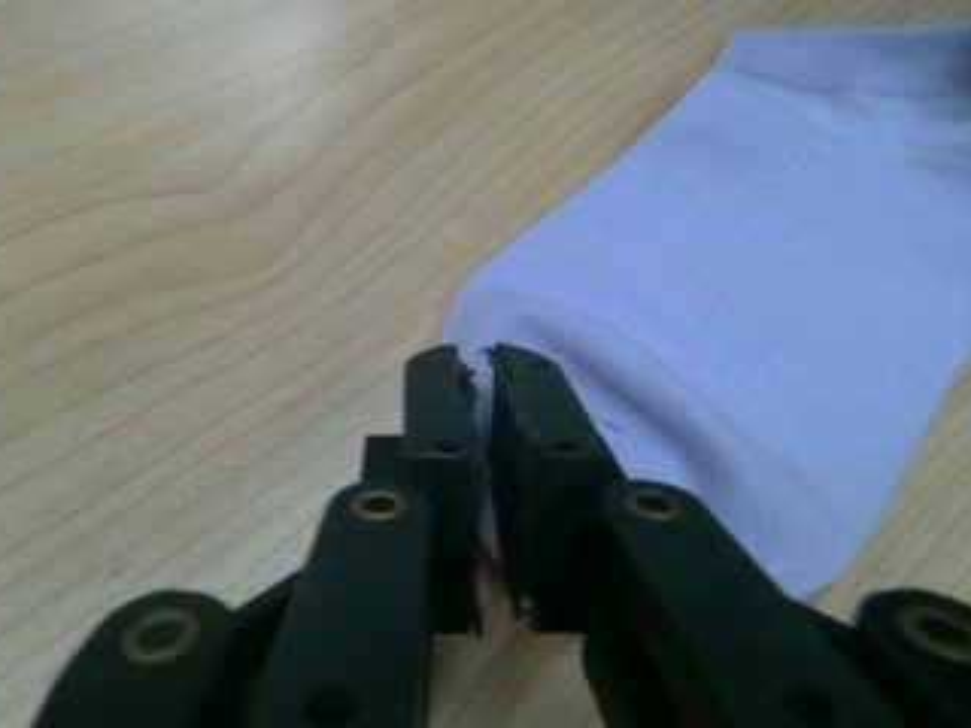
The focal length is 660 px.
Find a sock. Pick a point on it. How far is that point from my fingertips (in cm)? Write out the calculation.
Where the fingertips would meet: at (463, 408), depth ≈ 11.4 cm
Sock: at (763, 289), depth ≈ 13.7 cm
Ahead = object depth - fingertip depth = 13.7 - 11.4 = 2.3 cm
Right of the fingertips ≈ 6.5 cm
Down from the fingertips ≈ -2.3 cm
Straight-line distance = sqrt(ahead^2 + right^2 + down^2) = sqrt(2.3^2 + 6.5^2 + (-2.3)^2) = 7.3 cm
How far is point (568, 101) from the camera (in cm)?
16.4
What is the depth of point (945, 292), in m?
0.140
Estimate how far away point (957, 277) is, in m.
0.142
